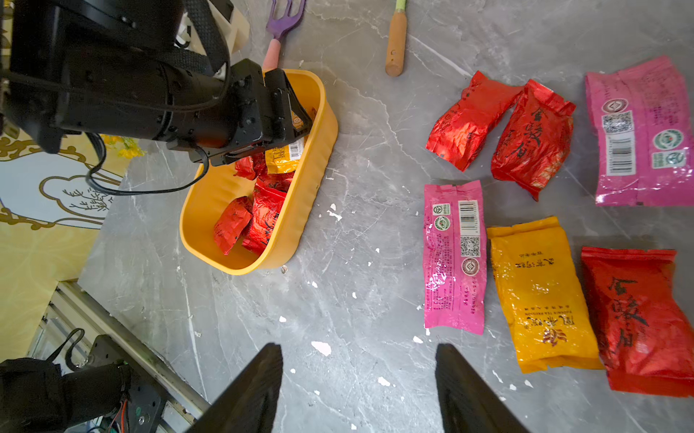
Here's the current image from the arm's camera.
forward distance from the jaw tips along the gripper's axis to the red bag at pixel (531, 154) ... 16.1 cm.
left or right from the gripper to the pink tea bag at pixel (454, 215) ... Right.
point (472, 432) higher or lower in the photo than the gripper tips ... Lower.
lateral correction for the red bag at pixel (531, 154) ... Right.
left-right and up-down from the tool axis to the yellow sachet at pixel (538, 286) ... 14.7 cm to the right, 4.5 cm down.
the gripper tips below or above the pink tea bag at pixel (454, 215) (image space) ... Below.
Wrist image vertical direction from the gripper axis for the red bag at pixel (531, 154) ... Up.
